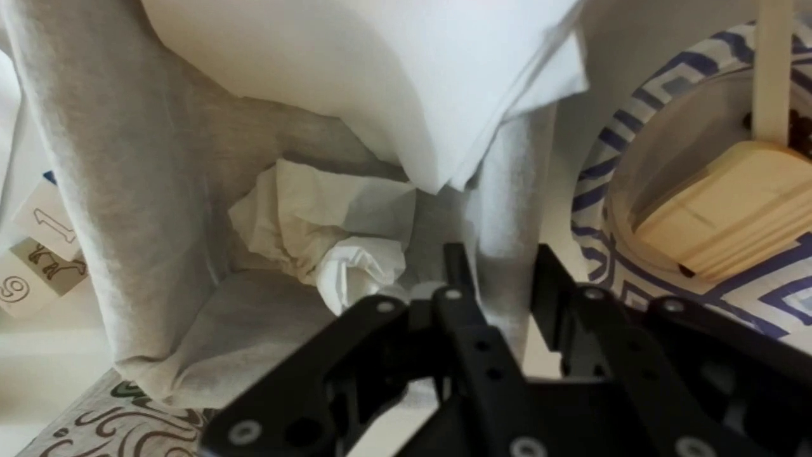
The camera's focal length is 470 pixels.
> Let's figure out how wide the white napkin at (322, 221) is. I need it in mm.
47 mm
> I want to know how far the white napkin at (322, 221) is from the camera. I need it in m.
0.198 m
